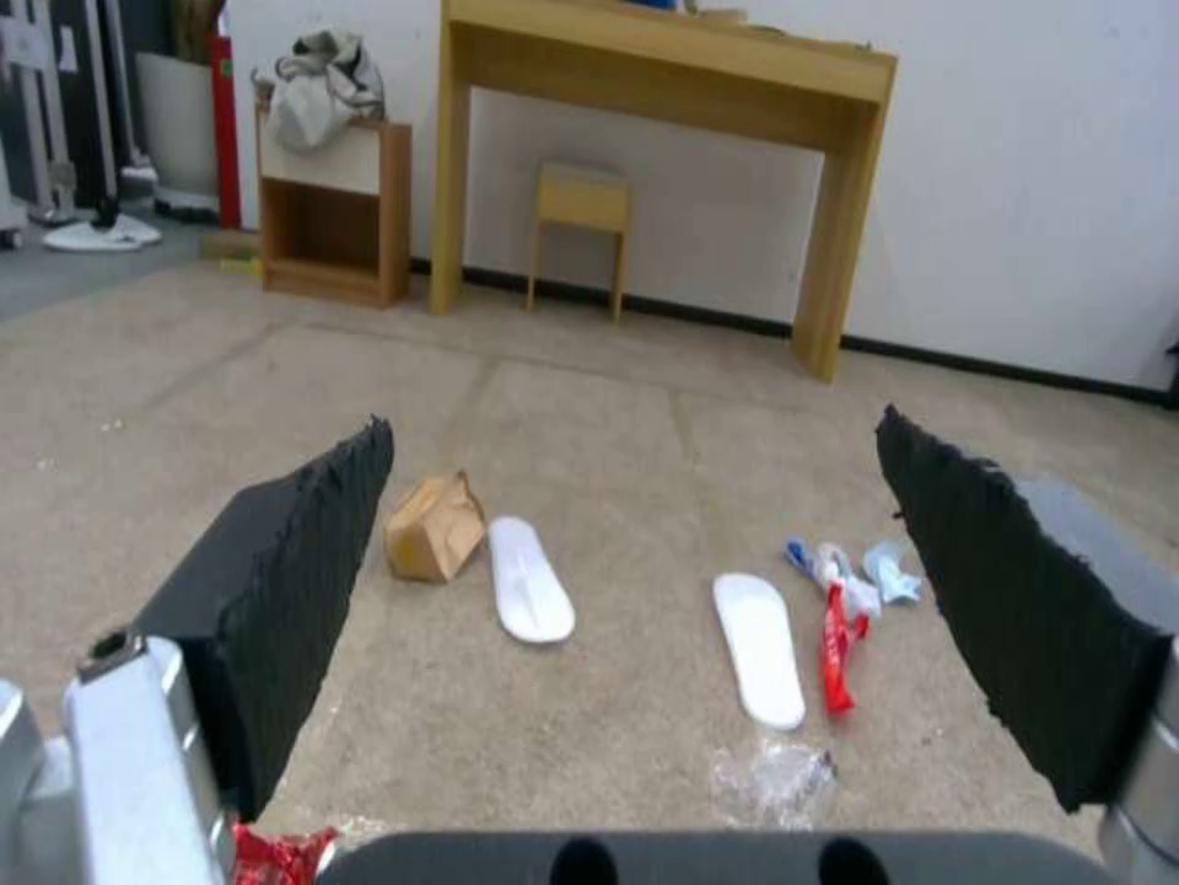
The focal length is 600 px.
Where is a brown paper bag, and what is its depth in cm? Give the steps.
Location: (436, 526)
Opposite edges: (385, 539), (484, 520)
Span in pixels = sqrt((484 - 385)^2 + (539 - 520)^2) = 101 px
Physical span: about 16.4 cm
Depth = focal length * physical span / span in pixels = 600 * 16.4 / 101 = 97.4 cm
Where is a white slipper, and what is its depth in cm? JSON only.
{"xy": [755, 622], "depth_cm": 89.5}
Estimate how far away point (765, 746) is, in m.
0.728
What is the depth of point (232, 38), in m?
2.181
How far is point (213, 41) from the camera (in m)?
2.386
